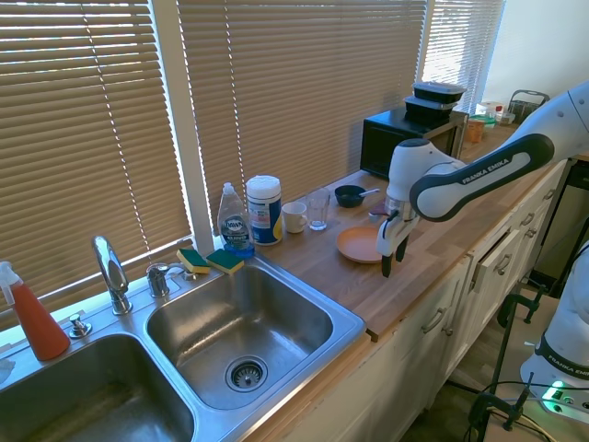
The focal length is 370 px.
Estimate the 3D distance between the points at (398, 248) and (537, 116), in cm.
46.3
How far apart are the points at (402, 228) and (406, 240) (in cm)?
9.6
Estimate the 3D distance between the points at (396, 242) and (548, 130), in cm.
38.2
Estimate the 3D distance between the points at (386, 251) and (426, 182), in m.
0.205
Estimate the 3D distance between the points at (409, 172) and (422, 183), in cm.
8.5
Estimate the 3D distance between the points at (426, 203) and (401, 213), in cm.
13.5
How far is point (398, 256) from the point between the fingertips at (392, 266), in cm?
4.1
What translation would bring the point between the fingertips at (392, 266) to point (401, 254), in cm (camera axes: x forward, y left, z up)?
1.5, -2.9, 3.1
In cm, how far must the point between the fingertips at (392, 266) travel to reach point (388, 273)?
5.2
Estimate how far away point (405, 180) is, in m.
0.823
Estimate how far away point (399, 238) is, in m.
0.905
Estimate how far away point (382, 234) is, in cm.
84.6
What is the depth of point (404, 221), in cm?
88.6
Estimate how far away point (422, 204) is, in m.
0.735
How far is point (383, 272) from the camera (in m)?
0.958
